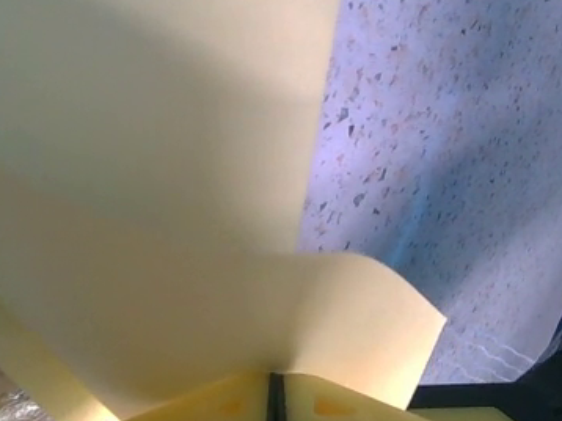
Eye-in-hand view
Question: Starting from the current fingertip position, how should the arm move in the gripper frame to reach the paper at (51, 22)?
a: right 2.5 cm; down 5.8 cm; back 0.1 cm
b: left 2.5 cm; down 5.8 cm; back 0.1 cm
c: right 2.5 cm; up 5.8 cm; back 0.1 cm
d: left 2.5 cm; up 5.8 cm; back 0.1 cm
Answer: d

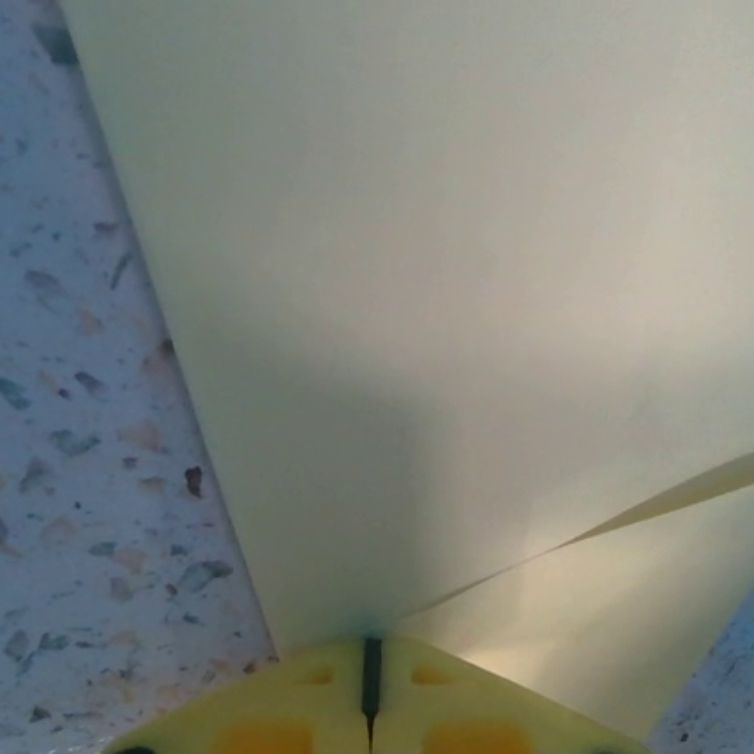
Question: Starting from the current fingertip position, how should the arm move in the gripper frame to reach the paper at (505, 265)?
a: right 1.5 cm; up 5.3 cm; forward 1.2 cm
b: right 1.5 cm; down 5.3 cm; forward 1.2 cm
Answer: a

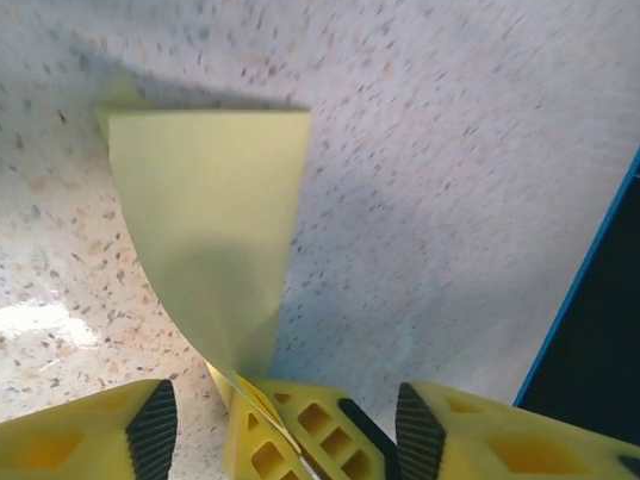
Question: Starting from the current fingertip position, how should the arm move in the gripper frame to reach the paper at (209, 180)?
a: left 2.6 cm; up 1.7 cm; forward 8.0 cm
b: right 2.6 cm; up 1.7 cm; forward 8.0 cm
Answer: a

